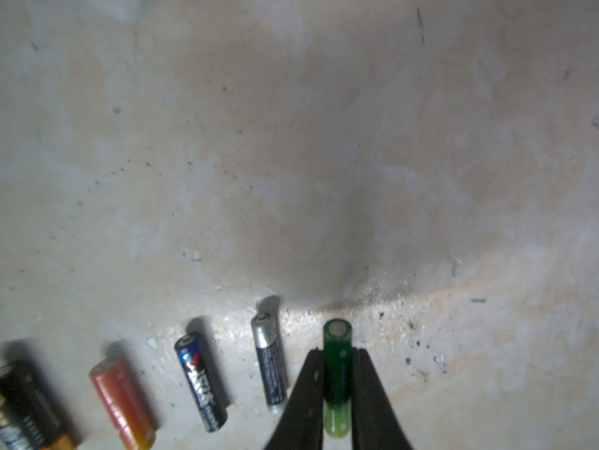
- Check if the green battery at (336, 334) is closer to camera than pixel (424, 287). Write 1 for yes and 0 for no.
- 1
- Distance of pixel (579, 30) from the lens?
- In camera coordinates, pixel (579, 30) has a depth of 0.084 meters.
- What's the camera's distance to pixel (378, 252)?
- Relative to the camera, pixel (378, 252) sits at a depth of 0.105 meters.
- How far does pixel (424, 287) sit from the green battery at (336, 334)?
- The distance separating the green battery at (336, 334) and pixel (424, 287) is roughly 0.052 meters.
